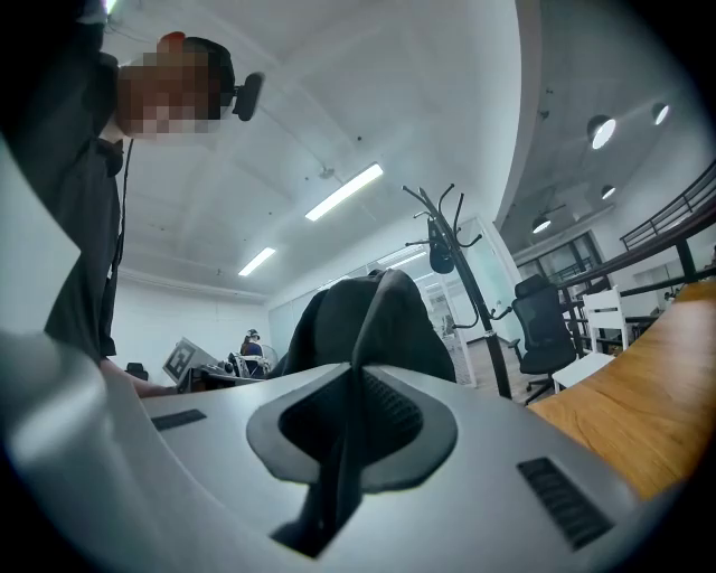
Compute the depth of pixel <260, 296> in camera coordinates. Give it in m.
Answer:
About 3.85 m
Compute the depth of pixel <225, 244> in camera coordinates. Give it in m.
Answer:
About 3.02 m
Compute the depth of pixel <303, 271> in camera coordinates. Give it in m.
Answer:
About 3.51 m
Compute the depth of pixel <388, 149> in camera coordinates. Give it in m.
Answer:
About 2.06 m
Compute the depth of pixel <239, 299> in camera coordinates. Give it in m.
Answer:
About 3.66 m
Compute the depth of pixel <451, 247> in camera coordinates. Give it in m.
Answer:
About 0.66 m
